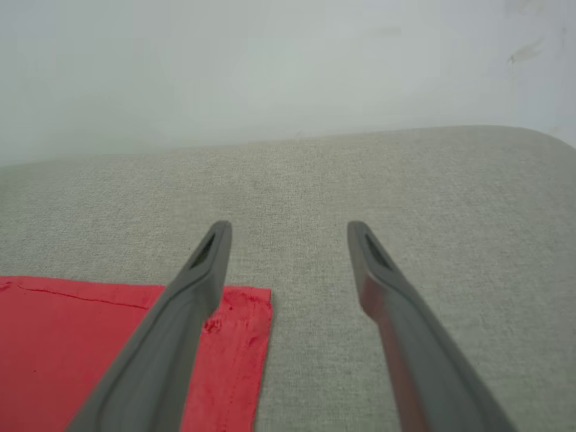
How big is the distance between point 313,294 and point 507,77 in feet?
1.634

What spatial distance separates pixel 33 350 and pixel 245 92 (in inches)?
16.87

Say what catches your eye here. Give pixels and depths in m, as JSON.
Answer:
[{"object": "hem", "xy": [238, 360], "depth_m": 0.164}]

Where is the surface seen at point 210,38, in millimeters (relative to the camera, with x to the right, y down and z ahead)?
(-116, -265, 427)

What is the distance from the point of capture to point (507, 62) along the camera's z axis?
435 millimetres

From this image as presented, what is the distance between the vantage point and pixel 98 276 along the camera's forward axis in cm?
21.8

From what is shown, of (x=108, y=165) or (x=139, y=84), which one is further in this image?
(x=139, y=84)

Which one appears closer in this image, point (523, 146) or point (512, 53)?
point (523, 146)

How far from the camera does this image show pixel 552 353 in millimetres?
156

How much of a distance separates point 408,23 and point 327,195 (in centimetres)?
32.4

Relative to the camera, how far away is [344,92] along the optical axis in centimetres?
47.5

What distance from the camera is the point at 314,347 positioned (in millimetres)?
168

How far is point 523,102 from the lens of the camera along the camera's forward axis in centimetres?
47.4

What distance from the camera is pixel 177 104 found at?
0.495 metres

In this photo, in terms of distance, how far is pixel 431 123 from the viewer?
50.5 cm

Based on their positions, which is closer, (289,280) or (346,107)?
(289,280)

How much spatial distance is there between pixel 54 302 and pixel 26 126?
51.8 cm

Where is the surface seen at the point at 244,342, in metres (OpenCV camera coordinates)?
(-0.025, 0.074, 0.169)
